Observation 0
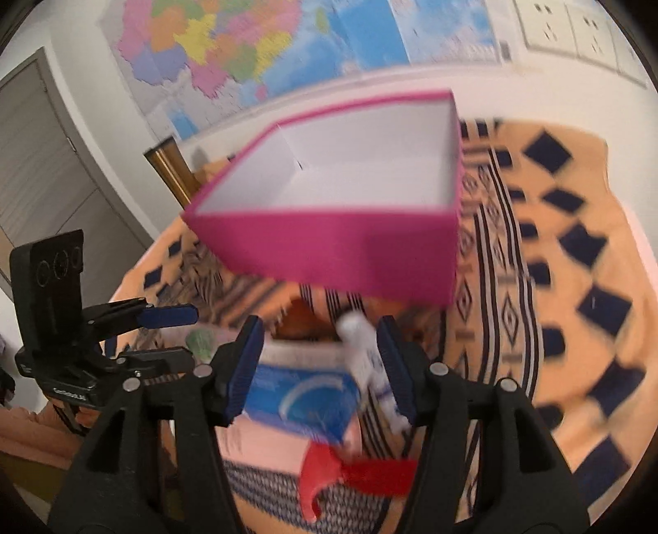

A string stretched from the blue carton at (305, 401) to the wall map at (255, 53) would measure 0.496 m.
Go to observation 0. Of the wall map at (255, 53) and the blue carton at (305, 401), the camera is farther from the wall map.
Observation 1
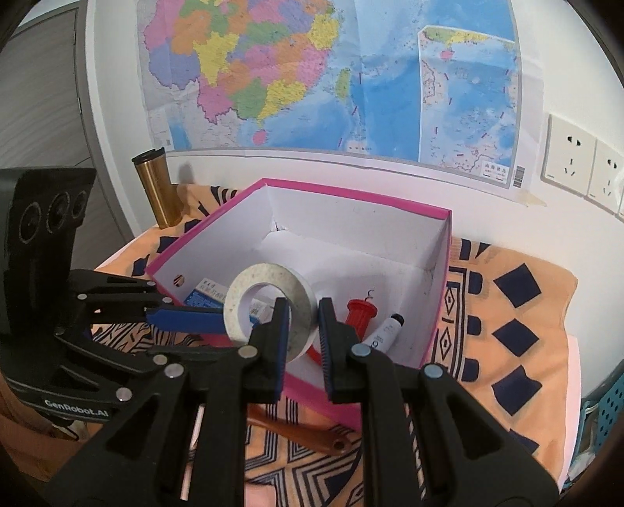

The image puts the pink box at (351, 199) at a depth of 0.315 m.
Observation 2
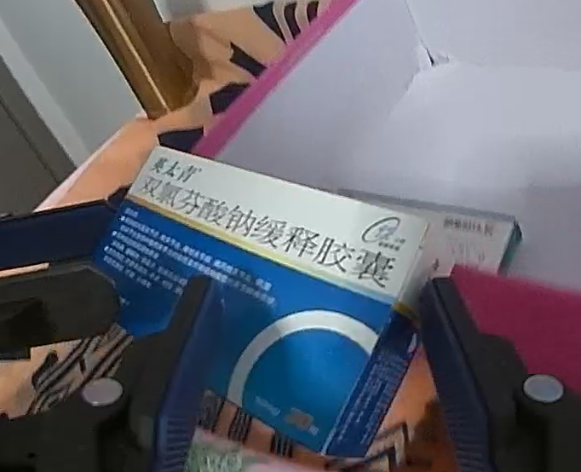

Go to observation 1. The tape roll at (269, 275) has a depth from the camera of 0.130 m.
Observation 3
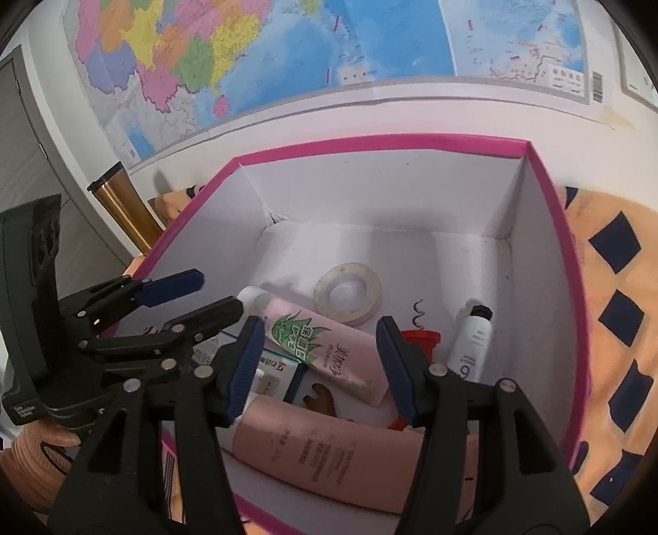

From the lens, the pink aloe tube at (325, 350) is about 0.166 m away.
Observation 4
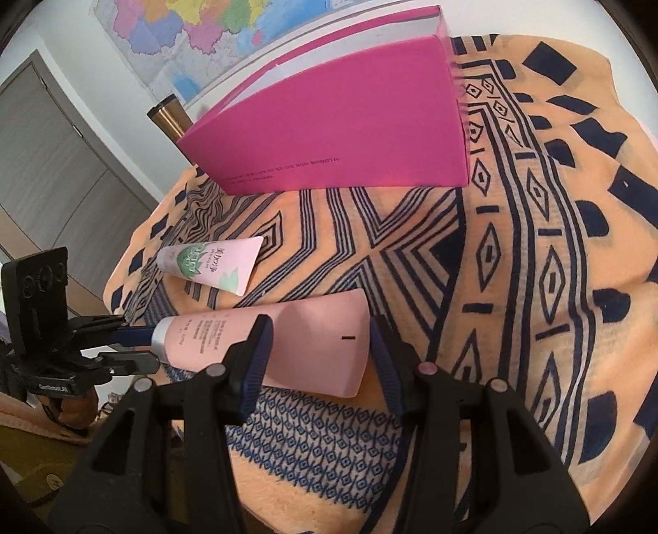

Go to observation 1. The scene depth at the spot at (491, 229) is 0.255 m.
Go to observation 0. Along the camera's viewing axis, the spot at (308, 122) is 0.360 m out.
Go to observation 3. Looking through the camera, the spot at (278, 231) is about 0.310 m away.
